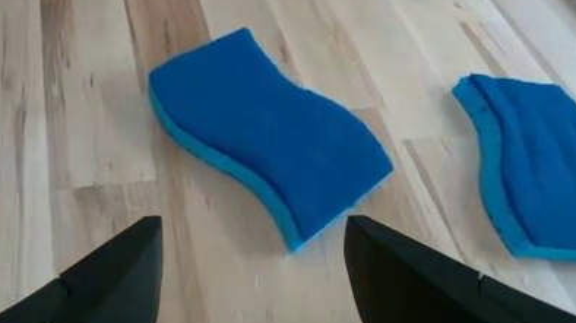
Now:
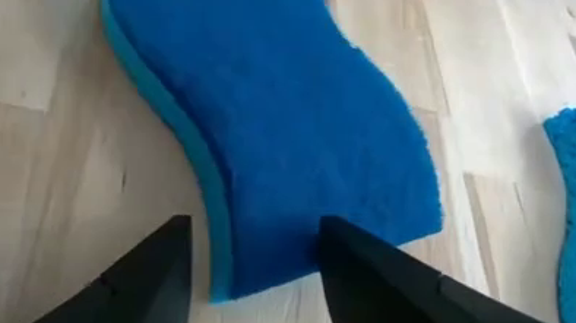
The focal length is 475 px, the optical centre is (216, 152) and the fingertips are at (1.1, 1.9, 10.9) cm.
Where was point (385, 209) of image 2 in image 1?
[358, 176]
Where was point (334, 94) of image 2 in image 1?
[308, 122]
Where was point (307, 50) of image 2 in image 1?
[287, 103]
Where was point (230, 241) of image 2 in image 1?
[291, 220]
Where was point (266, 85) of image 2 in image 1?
[270, 130]
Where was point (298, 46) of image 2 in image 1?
[281, 102]
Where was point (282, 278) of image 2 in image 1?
[319, 227]
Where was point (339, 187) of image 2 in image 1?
[326, 172]
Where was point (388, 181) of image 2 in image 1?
[353, 159]
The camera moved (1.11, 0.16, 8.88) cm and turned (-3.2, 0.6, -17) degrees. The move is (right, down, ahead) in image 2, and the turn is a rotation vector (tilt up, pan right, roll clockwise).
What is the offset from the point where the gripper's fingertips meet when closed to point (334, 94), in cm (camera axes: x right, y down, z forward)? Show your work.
In image 1: (308, 122)
Lens distortion: small
Without the rotation = (308, 122) rotated by (3.2, -0.6, 17) degrees = (312, 123)
Disparity in y = 123 - 94 = 29 px
Pixels from centre = 123 - 152 = -29 px
Depth = (focal length · move down - pixels from centre · move ahead) / disparity = (475 · 0.16 - (-29) · 8.88) / 29 = (76 - (-257.52)) / 29 = 333.52 / 29 = 11.5 cm
Right of the camera = (x - centre x) · depth / focal length = (334 - 216) · 11.5 / 475 = 2.9 cm
Down from the camera = (y - centre y) · depth / focal length = (94 - 152) · 11.5 / 475 = -1.4 cm
Offset = (right, down, depth) - fingertips = (2.9, -1.4, 11.5) - (1.1, 1.9, 10.9) = (1.8, -3.3, 0.6) cm
If I closed now, would that point be between the fingertips? no
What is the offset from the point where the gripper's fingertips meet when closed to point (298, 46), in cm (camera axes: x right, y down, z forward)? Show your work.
In image 1: (281, 102)
Lens distortion: small
Without the rotation = (281, 102) rotated by (3.2, -0.6, 17) degrees = (292, 96)
Disparity in y = 96 - 46 = 50 px
Pixels from centre = 96 - 152 = -56 px
Depth = (focal length · move down - pixels from centre · move ahead) / disparity = (475 · 0.16 - (-56) · 8.88) / 50 = (76 - (-497.28)) / 50 = 573.28 / 50 = 11.5 cm
Right of the camera = (x - centre x) · depth / focal length = (298 - 216) · 11.5 / 475 = 2.0 cm
Down from the camera = (y - centre y) · depth / focal length = (46 - 152) · 11.5 / 475 = -2.6 cm
Offset = (right, down, depth) - fingertips = (2.0, -2.6, 11.5) - (1.1, 1.9, 10.9) = (0.9, -4.5, 0.6) cm
If I closed now, would that point be between the fingertips? no
